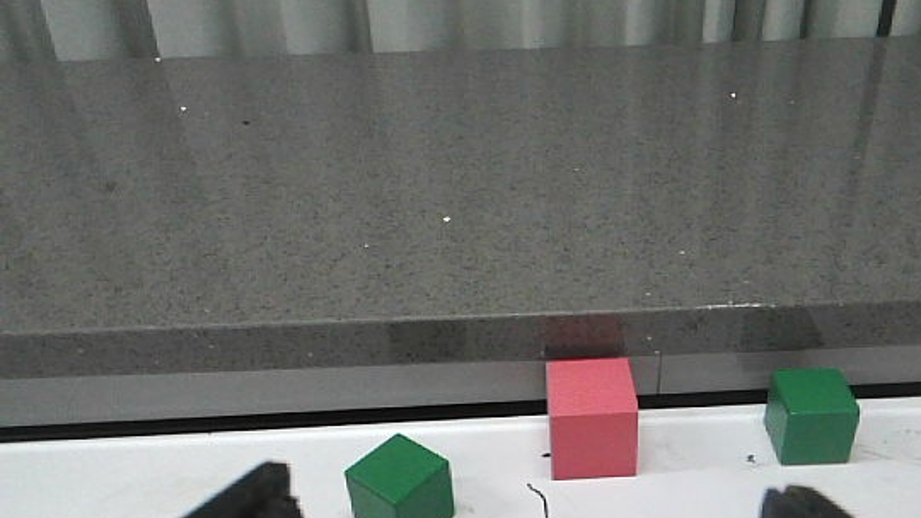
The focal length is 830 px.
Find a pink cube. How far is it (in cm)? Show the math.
Pixel: (589, 391)
Endpoints: (590, 360), (596, 476)
Size in pixels = √((596 - 590)² + (476 - 360)²) = 116 px
Actual size ≈ 8.1 cm
Depth = focal length · actual size / size in pixels = 830 · 8.1 / 116 = 58.0 cm
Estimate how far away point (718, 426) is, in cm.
62.4
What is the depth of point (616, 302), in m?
0.594
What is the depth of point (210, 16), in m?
1.081
